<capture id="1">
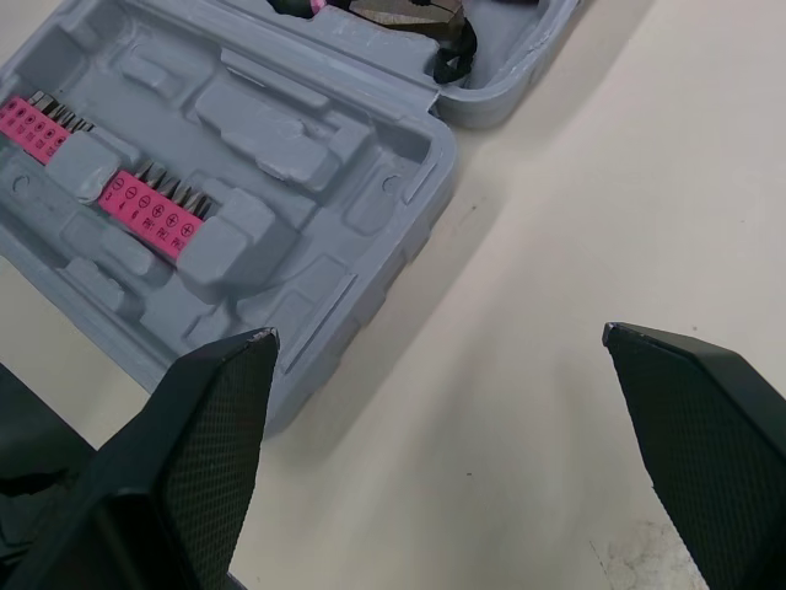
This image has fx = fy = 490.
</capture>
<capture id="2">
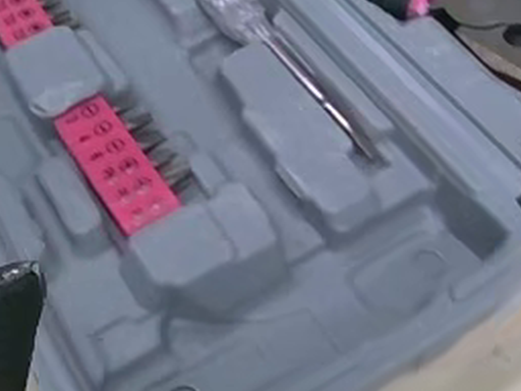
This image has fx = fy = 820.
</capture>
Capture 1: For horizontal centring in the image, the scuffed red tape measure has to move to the right.
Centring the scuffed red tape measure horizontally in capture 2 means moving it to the right.
